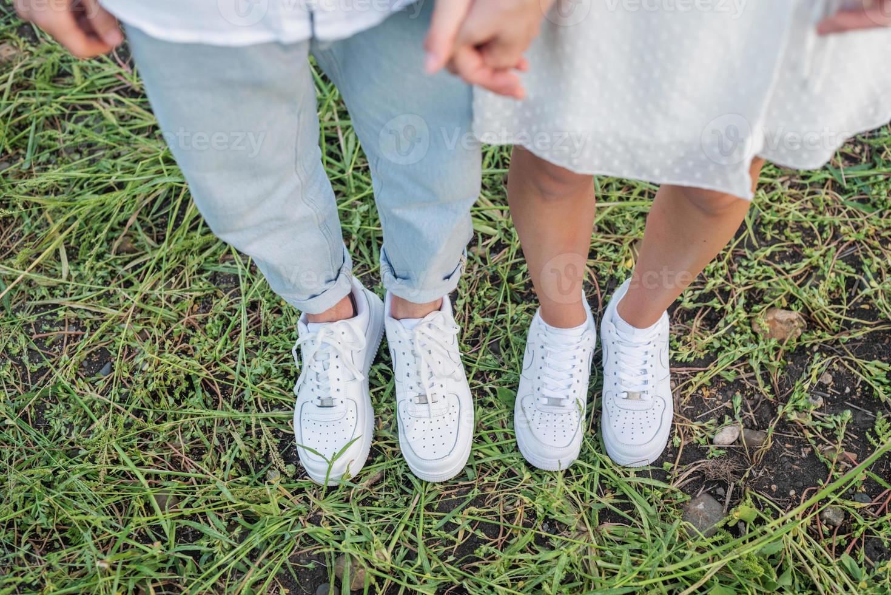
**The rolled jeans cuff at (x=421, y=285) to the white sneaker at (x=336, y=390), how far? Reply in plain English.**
Roughly 0.22 metres.

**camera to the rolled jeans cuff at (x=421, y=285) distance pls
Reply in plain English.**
Approximately 1.07 metres.

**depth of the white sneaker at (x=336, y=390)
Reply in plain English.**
1.18 metres.

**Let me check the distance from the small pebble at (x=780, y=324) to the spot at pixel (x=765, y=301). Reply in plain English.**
0.04 metres

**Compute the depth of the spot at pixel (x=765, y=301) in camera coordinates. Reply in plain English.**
I'd estimate 1.30 metres.

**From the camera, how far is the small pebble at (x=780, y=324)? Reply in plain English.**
1.28 metres from the camera.

